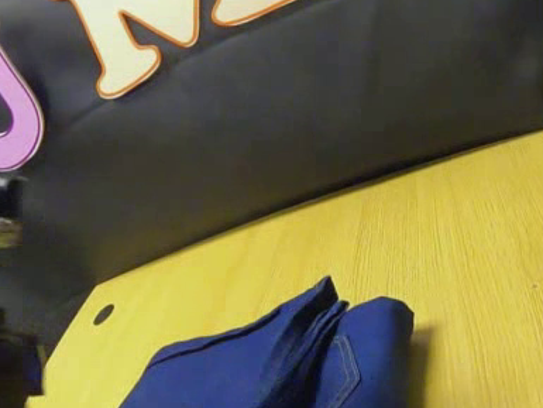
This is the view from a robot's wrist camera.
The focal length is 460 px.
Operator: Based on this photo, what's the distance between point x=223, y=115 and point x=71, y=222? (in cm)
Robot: 42.9cm
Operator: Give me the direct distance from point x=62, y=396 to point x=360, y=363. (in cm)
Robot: 63.7cm
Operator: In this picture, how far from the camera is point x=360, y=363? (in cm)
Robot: 31.3cm
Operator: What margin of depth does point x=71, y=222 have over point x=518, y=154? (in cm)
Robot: 32.8cm
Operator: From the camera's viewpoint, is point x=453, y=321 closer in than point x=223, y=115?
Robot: yes
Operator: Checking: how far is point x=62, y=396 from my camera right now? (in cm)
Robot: 69.1cm
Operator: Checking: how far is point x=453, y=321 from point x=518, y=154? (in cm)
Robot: 33.0cm
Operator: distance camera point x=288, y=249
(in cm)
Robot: 65.6cm
